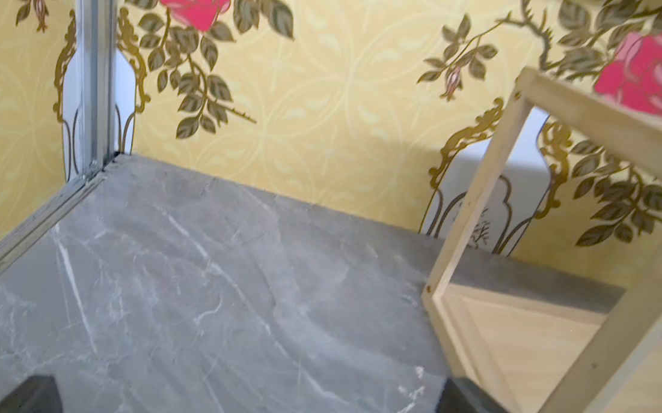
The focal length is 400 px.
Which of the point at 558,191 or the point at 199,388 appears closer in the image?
the point at 199,388

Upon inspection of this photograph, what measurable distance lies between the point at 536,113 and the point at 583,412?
35.4 centimetres

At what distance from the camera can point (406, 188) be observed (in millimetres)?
577

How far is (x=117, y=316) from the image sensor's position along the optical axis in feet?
1.030

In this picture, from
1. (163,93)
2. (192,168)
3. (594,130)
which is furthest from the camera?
(192,168)

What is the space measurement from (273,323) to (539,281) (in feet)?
1.155

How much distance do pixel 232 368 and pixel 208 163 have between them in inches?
12.40

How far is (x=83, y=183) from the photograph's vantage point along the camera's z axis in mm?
455

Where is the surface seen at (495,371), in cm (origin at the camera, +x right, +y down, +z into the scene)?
(12.5, 12.2, 37.3)

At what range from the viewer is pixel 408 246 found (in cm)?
53.7

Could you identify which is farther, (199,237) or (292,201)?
(292,201)

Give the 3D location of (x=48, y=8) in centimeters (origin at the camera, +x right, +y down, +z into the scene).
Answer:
(-30.2, -20.0, 36.4)

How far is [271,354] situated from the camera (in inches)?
13.24

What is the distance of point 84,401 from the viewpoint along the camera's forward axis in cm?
25.3

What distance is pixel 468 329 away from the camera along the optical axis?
1.330 feet

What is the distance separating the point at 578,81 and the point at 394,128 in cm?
20.0

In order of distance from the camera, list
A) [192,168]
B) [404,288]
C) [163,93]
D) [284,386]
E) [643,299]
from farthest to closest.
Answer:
[192,168] → [163,93] → [404,288] → [284,386] → [643,299]

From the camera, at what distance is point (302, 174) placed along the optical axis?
0.565 meters

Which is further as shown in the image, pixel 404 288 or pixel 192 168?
pixel 192 168

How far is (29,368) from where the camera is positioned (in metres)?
0.255

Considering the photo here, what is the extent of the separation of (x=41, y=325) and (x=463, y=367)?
342mm

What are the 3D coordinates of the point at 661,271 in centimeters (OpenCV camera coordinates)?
(15.5, 2.8, 24.1)

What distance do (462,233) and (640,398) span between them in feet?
0.572
